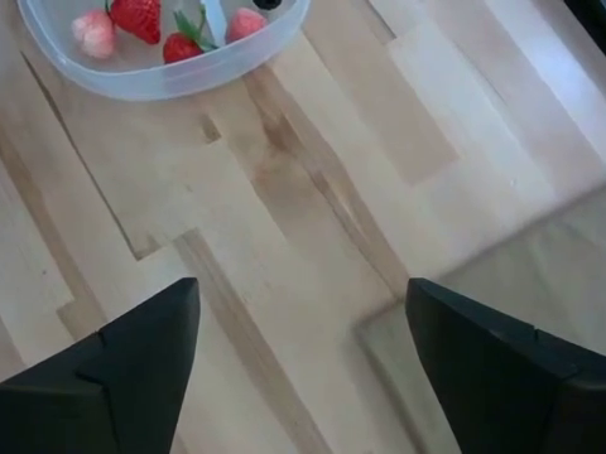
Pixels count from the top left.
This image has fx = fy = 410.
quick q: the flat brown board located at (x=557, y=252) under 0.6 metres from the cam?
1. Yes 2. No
1
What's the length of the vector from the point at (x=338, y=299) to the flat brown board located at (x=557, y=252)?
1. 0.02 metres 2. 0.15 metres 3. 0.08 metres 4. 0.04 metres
2
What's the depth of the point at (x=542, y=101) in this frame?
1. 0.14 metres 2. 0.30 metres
2
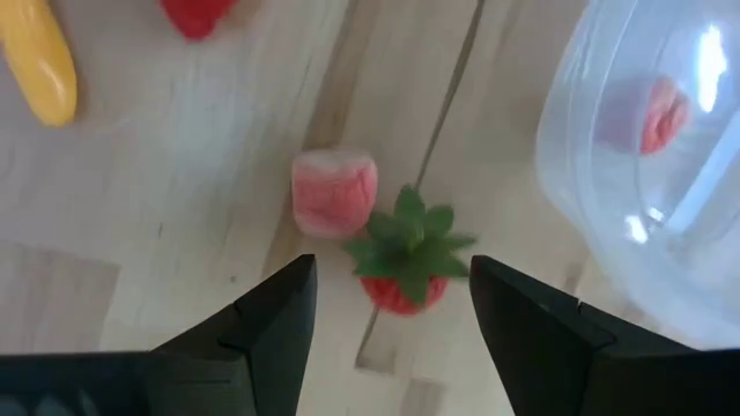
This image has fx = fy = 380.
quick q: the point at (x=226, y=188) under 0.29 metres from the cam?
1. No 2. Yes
2
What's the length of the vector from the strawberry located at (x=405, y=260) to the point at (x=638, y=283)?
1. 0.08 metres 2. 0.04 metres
1
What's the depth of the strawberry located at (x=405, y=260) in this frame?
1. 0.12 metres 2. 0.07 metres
1
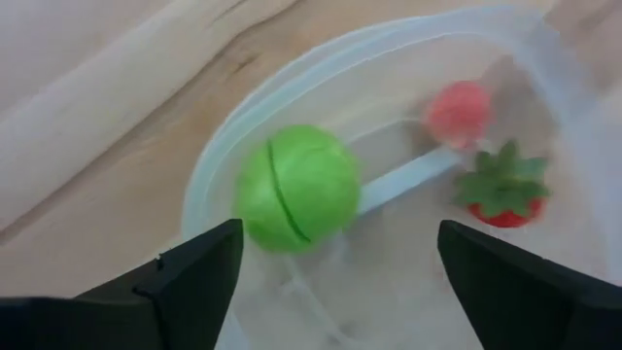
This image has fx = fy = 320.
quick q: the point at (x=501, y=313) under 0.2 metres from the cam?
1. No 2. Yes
2
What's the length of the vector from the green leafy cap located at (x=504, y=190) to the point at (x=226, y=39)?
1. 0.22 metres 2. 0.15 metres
2
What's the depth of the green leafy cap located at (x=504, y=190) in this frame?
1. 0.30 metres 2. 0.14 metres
2
